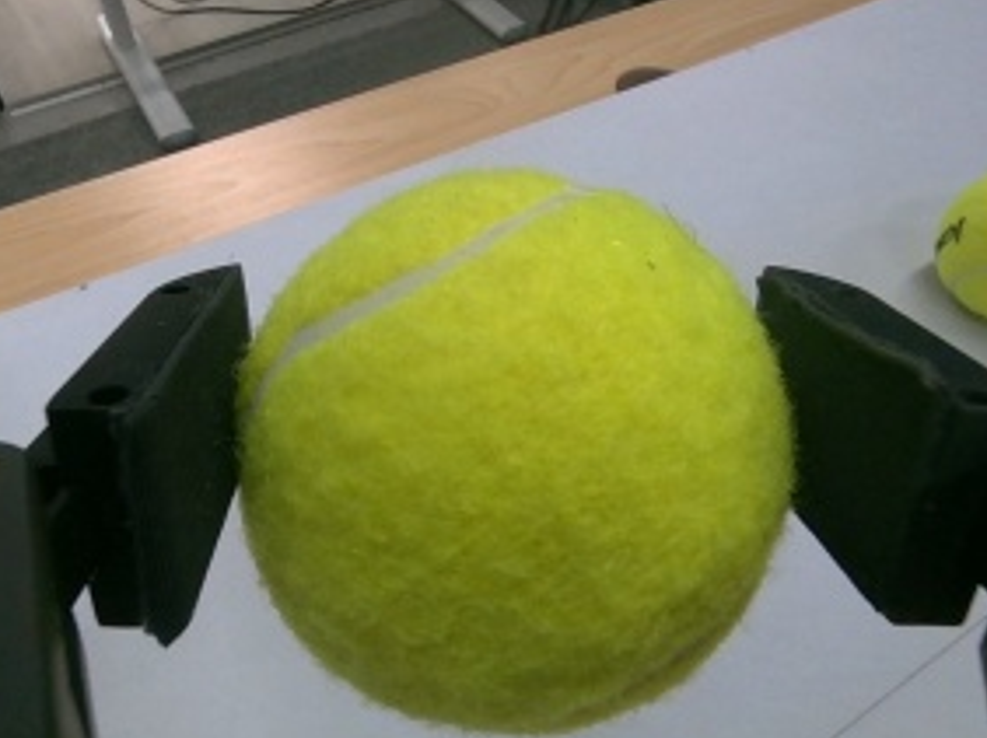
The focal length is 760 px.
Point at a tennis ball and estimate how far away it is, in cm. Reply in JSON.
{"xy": [516, 421], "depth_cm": 7.4}
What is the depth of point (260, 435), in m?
0.09
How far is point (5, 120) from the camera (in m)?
1.55
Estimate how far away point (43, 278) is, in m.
0.37
